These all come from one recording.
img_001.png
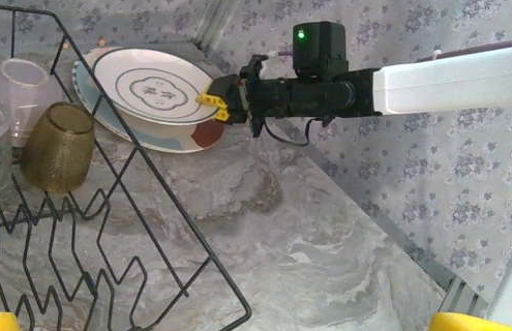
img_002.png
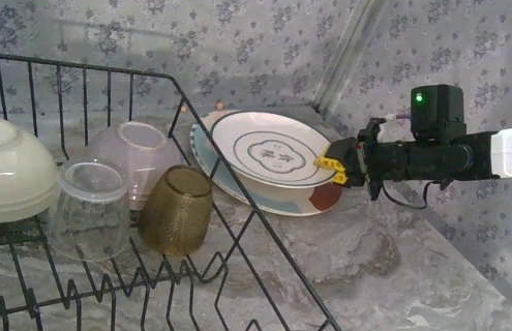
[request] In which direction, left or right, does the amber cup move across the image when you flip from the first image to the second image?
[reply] right
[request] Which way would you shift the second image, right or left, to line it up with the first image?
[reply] left
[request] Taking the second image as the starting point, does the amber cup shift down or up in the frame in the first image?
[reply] up
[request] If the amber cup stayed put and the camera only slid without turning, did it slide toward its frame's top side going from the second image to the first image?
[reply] no
